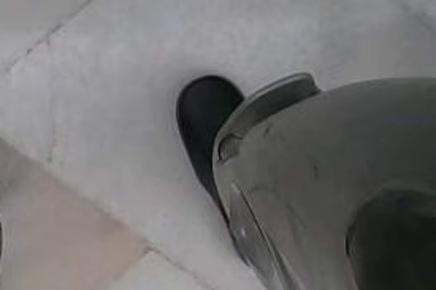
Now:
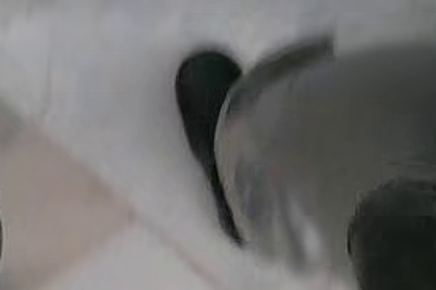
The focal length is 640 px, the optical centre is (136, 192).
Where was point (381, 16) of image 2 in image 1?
[374, 28]
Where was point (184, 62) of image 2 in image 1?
[184, 91]
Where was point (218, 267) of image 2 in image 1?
[236, 288]
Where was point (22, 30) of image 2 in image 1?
[22, 76]
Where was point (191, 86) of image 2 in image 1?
[192, 114]
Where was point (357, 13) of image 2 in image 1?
[350, 27]
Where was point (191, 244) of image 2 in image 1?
[207, 269]
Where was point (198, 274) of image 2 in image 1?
out of view
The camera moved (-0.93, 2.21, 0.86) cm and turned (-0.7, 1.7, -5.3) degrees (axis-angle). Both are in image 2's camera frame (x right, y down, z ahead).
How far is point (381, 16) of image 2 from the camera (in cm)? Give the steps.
Same point in image 1: (374, 28)
Lens distortion: small
Without the rotation = (374, 28) rotated by (0.7, -1.7, 5.3) degrees = (368, 43)
Disparity in y = 43 - 16 = 27 px
Pixels from centre = 43 - 192 = -149 px
Depth = (focal length × move down - pixels from centre × move ahead) / disparity = (640 × 2.21 - (-149) × 0.86) / 27 = (1414.4 - (-128.14)) / 27 = 1542.54 / 27 = 57.1 cm
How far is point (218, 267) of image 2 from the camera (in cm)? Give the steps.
Same point in image 1: (236, 288)
Lens distortion: small
Without the rotation = (236, 288) rotated by (0.7, -1.7, 5.3) degrees = (208, 288)
Disparity in y = 288 - 267 = 21 px
Pixels from centre = 288 - 192 = 96 px
Depth = (focal length × move down - pixels from centre × move ahead) / disparity = (640 × 2.21 - 96 × 0.86) / 21 = (1414.4 - 82.56) / 21 = 1331.84 / 21 = 63.4 cm
